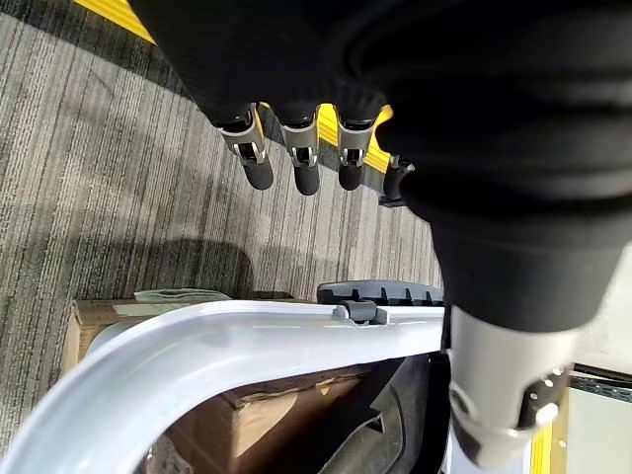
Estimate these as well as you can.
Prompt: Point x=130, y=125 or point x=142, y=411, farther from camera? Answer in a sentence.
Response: Point x=130, y=125 is the farther one.

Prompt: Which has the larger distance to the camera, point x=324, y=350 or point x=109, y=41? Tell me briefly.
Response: Looks like point x=109, y=41.

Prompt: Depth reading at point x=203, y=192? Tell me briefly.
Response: 49.5 centimeters.

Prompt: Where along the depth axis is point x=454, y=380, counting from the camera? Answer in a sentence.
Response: It's 7.9 centimeters away.

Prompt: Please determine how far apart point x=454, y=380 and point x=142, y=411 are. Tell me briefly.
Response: Looks like 7.9 centimeters.

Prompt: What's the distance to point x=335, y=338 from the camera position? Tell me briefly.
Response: 11.6 centimeters from the camera.

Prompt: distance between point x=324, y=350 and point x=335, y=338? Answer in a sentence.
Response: It's about 0.6 centimeters.

